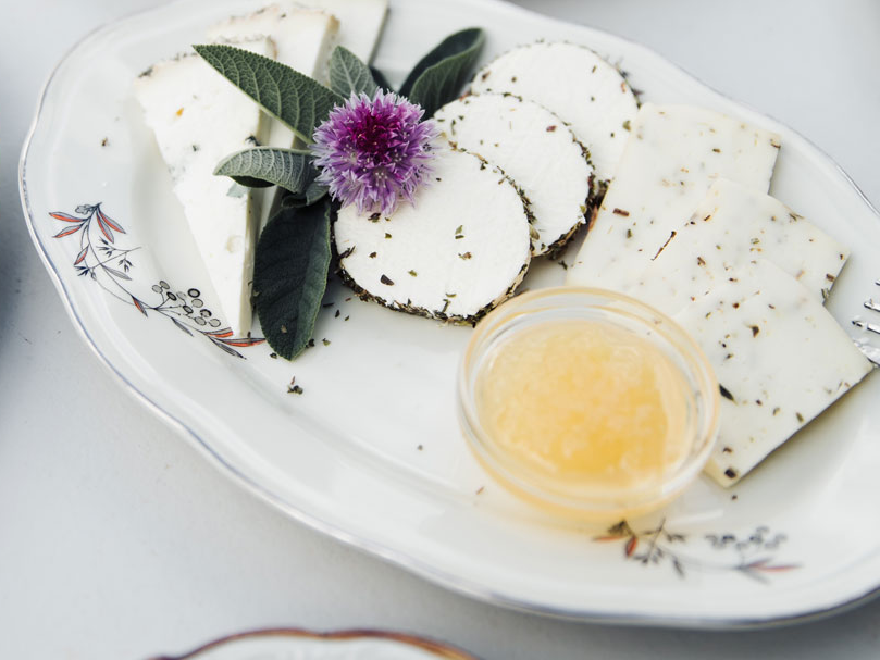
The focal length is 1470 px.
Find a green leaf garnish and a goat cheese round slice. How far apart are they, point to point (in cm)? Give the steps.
Green leaf garnish: pixel (293, 275), depth ≈ 42.3 cm
Goat cheese round slice: pixel (440, 241), depth ≈ 42.8 cm
Gap across the image ≈ 4.4 cm
Depth gap = 42.8 - 42.3 = 0.5 cm
Straight-line distance = sqrt(gap across the image^2 + depth gap^2) = sqrt(4.4^2 + 0.5^2) = 4.4 cm
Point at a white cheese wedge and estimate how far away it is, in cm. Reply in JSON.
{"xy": [194, 157], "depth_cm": 45.2}
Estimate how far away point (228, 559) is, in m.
0.395
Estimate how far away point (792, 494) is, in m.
0.382
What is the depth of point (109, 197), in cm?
44.5
